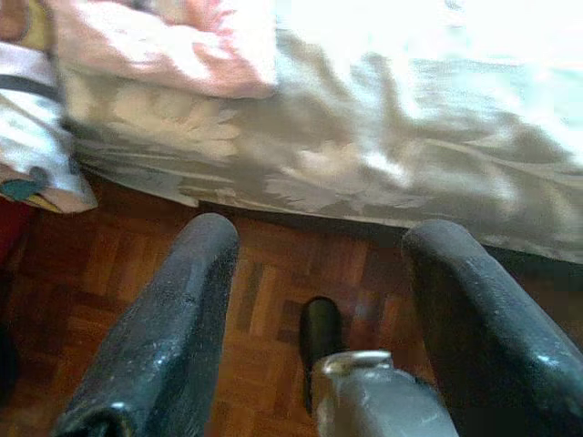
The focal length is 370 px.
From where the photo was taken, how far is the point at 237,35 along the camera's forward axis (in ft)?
0.687

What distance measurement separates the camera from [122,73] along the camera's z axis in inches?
9.32

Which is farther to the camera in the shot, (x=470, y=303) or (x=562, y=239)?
(x=562, y=239)

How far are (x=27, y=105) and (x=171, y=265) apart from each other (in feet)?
0.828

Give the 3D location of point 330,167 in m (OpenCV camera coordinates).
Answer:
(0.026, -0.035, 0.262)

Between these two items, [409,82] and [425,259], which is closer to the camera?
[425,259]

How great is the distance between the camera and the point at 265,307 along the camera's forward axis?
655 millimetres

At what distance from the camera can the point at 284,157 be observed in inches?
10.40

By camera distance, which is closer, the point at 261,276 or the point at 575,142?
the point at 575,142

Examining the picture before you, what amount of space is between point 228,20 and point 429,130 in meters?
0.142

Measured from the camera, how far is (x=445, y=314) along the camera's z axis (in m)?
0.078

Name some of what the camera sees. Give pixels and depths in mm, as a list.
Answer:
- wooden floor [109, 291]: 672 mm

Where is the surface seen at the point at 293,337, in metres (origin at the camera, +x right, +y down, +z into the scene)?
(0.000, 0.216, 0.649)

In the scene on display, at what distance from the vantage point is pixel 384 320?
2.110 feet

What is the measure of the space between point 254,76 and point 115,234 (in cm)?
56.8

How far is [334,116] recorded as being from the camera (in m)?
0.240

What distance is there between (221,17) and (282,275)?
50.0 cm

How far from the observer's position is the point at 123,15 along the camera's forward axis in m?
0.217
